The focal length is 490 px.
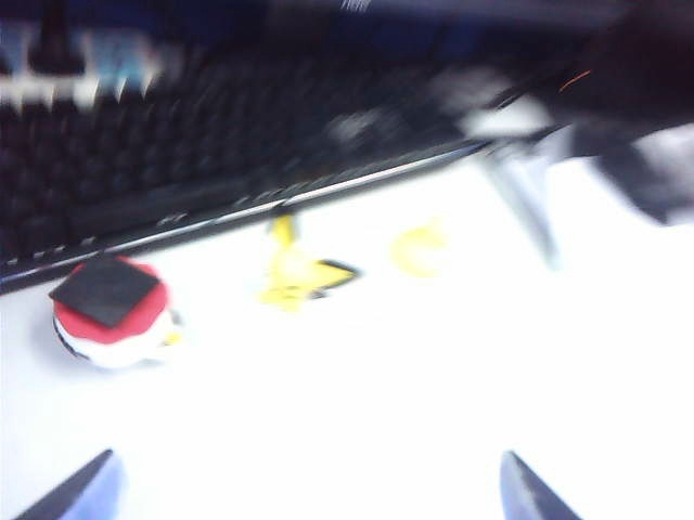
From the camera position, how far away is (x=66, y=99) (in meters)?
0.34

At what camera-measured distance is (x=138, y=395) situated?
0.849 feet

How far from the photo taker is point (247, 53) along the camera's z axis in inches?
17.69

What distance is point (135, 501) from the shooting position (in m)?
0.23

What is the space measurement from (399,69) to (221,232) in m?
0.27

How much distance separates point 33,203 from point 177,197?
78 mm

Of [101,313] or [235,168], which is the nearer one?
[101,313]

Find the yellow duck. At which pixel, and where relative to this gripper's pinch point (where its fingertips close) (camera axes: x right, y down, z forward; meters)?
(418, 249), offset (0.058, -0.047, 0.292)

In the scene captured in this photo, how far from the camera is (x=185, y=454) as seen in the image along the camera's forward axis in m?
0.25

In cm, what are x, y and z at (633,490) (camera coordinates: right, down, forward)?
(16.7, 13.8, 29.8)

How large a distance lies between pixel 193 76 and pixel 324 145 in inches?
4.74

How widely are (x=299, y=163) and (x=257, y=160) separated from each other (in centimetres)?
3.1

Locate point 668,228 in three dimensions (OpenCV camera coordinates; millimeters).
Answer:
(325, -35, 515)

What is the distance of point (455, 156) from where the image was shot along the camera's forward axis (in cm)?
45.5

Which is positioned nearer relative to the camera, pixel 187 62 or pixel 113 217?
pixel 113 217

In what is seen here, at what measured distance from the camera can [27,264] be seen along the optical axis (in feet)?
0.89

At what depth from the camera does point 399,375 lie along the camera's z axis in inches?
12.15

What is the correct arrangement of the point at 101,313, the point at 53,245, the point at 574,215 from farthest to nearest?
the point at 574,215
the point at 53,245
the point at 101,313
